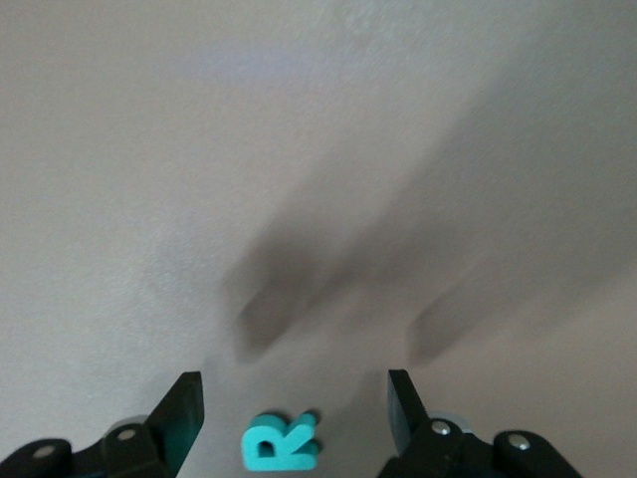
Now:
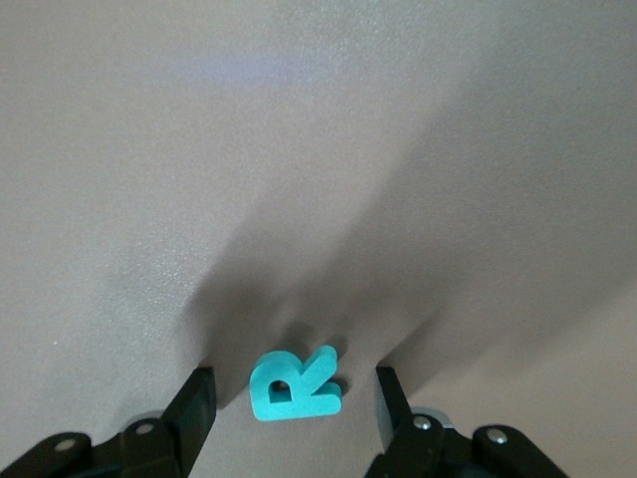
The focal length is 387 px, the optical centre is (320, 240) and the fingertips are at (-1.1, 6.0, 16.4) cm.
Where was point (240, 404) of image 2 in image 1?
[233, 456]
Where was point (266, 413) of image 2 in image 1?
[253, 465]
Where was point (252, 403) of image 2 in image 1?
[243, 457]
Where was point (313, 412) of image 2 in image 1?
[291, 467]
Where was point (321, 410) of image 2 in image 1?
[299, 466]
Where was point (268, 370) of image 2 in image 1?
[257, 433]
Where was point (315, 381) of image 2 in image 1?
[295, 443]
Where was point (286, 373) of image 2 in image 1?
[272, 436]
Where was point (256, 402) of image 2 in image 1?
[246, 456]
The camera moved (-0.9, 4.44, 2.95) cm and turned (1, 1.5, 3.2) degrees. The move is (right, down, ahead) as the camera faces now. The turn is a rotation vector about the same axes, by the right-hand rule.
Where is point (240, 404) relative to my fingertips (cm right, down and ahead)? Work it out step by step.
In image 1: (233, 456)
Lens distortion: small
With the camera's turn undone = (233, 456) rotated by (-1, -1.5, -3.2) degrees = (234, 471)
Parallax in y = 471 - 404 = 67 px
Pixels from centre = 471 - 240 = 231 px
Depth = (focal length * move down - pixels from centre * move ahead) / parallax = (387 * 4.44 - 231 * 2.95) / 67 = (1718.28 - 681.45) / 67 = 1036.83 / 67 = 15.5 cm
Right of the camera = (x - centre x) * depth / focal length = (240 - 320) * 15.5 / 387 = -3.2 cm
Down from the camera = (y - centre y) * depth / focal length = (404 - 240) * 15.5 / 387 = 6.6 cm
From the fingertips = (right, down, depth) - fingertips = (-3.2, 6.6, 15.5) - (-1.1, 6.0, 16.4) = (-2.1, 0.6, -0.9) cm
Would the fingertips close on that exact spot? maybe
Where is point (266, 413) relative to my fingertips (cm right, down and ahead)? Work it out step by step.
In image 1: (253, 465)
Lens distortion: small
With the camera's turn undone = (253, 465) rotated by (-1, -1.5, -3.2) degrees = (255, 479)
Parallax in y = 479 - 413 = 66 px
Pixels from centre = 479 - 240 = 239 px
Depth = (focal length * move down - pixels from centre * move ahead) / parallax = (387 * 4.44 - 239 * 2.95) / 66 = (1718.28 - 705.05) / 66 = 1013.23 / 66 = 15.4 cm
Right of the camera = (x - centre x) * depth / focal length = (266 - 320) * 15.4 / 387 = -2.1 cm
Down from the camera = (y - centre y) * depth / focal length = (413 - 240) * 15.4 / 387 = 6.9 cm
From the fingertips = (right, down, depth) - fingertips = (-2.1, 6.9, 15.4) - (-1.1, 6.0, 16.4) = (-1.0, 0.9, -1.0) cm
Would the fingertips close on that exact spot? yes
